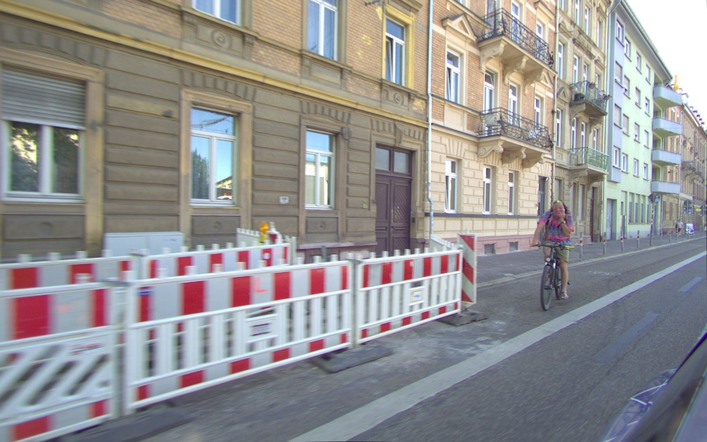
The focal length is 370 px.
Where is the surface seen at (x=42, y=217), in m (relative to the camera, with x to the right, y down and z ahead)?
(-4.61, 0.00, 5.51)

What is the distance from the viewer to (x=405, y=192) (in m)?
11.3

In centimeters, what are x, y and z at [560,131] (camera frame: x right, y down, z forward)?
(1106, -431, 1911)

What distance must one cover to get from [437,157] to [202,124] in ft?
23.6

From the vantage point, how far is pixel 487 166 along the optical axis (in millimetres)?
14752

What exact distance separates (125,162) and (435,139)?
871 centimetres

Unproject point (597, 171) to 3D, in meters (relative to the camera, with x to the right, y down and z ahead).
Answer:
(14.46, -2.52, 21.28)

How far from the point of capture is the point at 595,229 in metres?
23.3

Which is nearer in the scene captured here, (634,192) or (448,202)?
(448,202)

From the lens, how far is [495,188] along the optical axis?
1451cm

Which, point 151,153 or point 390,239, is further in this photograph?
point 390,239

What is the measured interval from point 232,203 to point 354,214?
316 cm

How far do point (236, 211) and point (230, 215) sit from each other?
0.16 meters

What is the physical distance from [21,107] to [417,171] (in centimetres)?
909

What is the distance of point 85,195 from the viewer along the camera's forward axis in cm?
593

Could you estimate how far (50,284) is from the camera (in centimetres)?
327

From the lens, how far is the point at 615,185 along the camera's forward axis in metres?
24.8

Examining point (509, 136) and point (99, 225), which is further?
point (509, 136)

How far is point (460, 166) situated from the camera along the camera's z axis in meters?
12.9

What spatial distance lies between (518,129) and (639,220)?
71.1ft

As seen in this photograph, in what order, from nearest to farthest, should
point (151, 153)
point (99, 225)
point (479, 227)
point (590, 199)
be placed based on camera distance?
point (99, 225)
point (151, 153)
point (479, 227)
point (590, 199)

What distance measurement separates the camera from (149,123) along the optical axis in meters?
6.37

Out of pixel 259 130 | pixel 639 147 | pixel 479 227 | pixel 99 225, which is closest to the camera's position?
pixel 99 225
